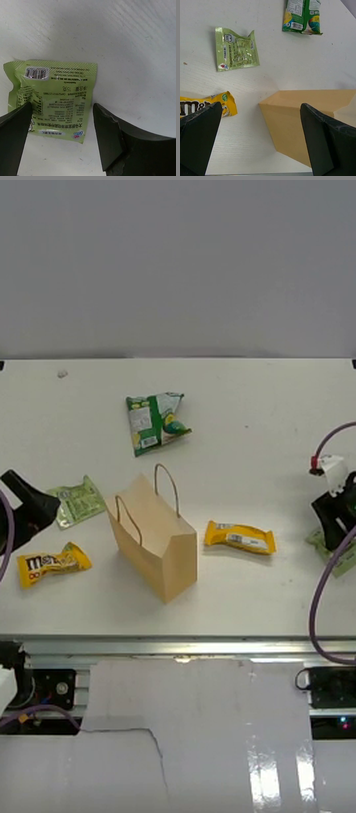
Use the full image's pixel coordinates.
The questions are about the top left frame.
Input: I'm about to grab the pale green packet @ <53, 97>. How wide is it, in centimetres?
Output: 8.4 cm
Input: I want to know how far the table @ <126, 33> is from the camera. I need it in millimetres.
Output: 108 mm
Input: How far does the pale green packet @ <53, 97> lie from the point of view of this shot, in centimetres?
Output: 13.7 cm
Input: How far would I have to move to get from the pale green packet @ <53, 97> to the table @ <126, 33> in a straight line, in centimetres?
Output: 8.2 cm
